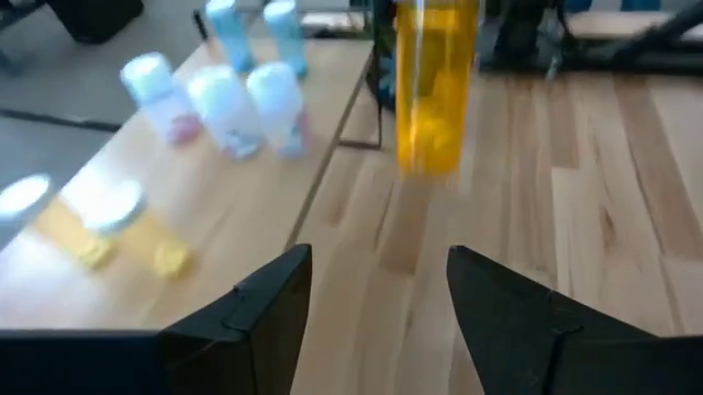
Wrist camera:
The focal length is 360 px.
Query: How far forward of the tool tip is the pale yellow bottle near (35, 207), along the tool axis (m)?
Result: 0.079 meters
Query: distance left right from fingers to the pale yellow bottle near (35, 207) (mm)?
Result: left by 182 millimeters
